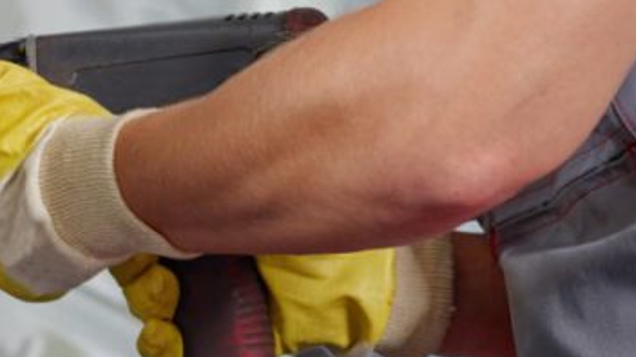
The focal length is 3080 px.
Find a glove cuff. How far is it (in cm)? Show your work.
Position in the image: (93, 191)
Endpoints: (60, 124), (124, 260)
Span in the image = sqrt((124 - 60)^2 + (260 - 124)^2) = 150 px
Actual span ≈ 6.6 cm
Distance from the camera = focal length * actual span / span in the image = 3080 * 6.6 / 150 = 135.5 cm
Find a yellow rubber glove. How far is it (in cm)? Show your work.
Position in the image: (316, 301)
Endpoints: (129, 308), (448, 298)
Span in the image = sqrt((448 - 129)^2 + (308 - 298)^2) = 319 px
Actual span ≈ 16.1 cm
Distance from the camera = focal length * actual span / span in the image = 3080 * 16.1 / 319 = 155.4 cm
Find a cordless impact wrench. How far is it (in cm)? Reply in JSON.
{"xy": [225, 316], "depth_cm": 145.0}
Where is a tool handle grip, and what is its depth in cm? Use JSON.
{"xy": [223, 323], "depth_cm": 144.9}
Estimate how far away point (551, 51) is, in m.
1.19
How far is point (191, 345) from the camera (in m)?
1.45
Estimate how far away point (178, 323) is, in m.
1.46
